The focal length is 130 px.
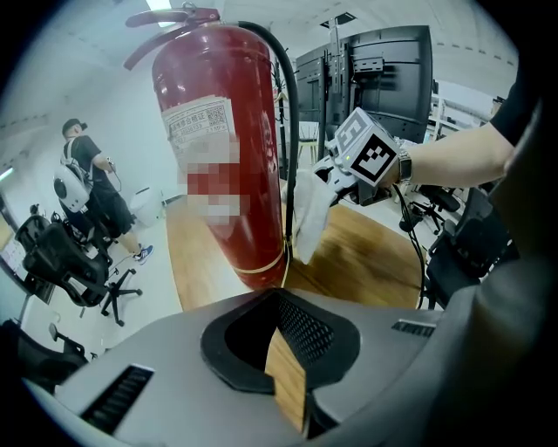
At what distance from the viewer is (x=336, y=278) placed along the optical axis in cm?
27.0

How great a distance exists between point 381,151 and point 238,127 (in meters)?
0.171

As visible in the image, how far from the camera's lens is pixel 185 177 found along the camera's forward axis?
4.72 inches

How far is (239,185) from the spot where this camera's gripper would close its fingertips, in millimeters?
99

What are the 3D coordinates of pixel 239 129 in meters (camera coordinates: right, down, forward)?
(-0.030, -0.076, 0.097)

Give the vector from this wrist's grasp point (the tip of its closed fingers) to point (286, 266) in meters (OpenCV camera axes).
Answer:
(0.021, 0.061, 0.198)

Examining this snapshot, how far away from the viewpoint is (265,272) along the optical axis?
0.823 feet

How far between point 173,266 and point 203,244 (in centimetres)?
11.5

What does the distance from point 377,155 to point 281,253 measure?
22.8 cm

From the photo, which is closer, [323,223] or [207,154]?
[207,154]

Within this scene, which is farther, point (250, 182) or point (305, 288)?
point (305, 288)

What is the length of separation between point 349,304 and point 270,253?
0.166 meters

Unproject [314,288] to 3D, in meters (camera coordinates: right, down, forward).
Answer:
(0.086, 0.150, 0.261)

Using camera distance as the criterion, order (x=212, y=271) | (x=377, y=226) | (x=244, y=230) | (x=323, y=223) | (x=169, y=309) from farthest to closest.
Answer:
(x=169, y=309) → (x=377, y=226) → (x=212, y=271) → (x=323, y=223) → (x=244, y=230)

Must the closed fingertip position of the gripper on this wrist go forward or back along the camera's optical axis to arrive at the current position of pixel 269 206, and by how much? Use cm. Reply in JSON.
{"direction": "forward", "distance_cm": 5.8}

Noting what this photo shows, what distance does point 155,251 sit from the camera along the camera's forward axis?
1.337 m

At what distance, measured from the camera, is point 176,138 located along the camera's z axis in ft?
0.295

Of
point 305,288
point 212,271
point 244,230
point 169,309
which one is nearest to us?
point 244,230

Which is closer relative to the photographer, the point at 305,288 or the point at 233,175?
the point at 233,175

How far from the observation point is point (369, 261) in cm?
28.9

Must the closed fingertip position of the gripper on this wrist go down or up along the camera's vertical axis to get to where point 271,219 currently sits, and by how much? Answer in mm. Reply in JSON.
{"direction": "up", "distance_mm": 53}

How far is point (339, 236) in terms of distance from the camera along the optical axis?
1.202 ft

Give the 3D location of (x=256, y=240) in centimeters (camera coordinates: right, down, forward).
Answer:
(-2.6, 3.1, 18.9)

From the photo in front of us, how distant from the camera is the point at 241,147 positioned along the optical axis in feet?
0.349

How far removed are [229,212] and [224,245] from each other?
3.11 inches

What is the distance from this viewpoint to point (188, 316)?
6.2 cm

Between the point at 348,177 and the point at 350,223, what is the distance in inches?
10.45
